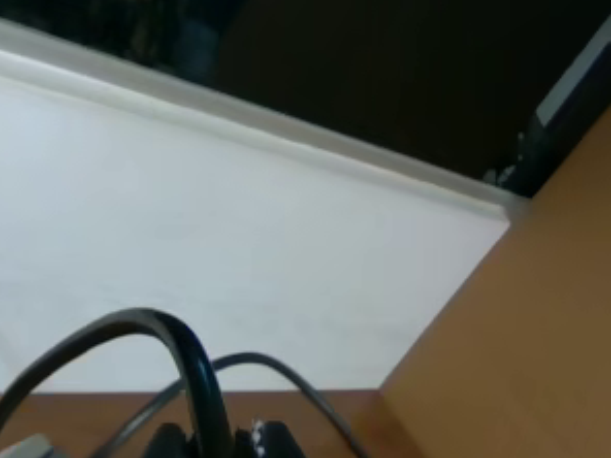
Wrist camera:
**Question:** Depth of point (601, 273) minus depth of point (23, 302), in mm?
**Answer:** Approx. 310mm

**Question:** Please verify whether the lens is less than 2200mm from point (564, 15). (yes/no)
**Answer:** Yes

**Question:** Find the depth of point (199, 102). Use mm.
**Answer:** Approx. 622mm

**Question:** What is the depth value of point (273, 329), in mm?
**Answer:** Approx. 884mm

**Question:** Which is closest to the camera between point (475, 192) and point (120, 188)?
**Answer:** Point (120, 188)

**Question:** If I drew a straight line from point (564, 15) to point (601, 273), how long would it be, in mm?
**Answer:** Approx. 358mm

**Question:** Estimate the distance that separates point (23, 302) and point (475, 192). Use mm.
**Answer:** Approx. 626mm

